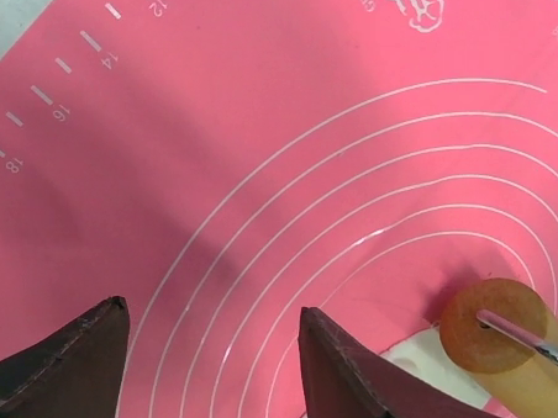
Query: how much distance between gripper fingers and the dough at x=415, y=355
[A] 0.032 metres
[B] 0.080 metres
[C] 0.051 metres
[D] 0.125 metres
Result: D
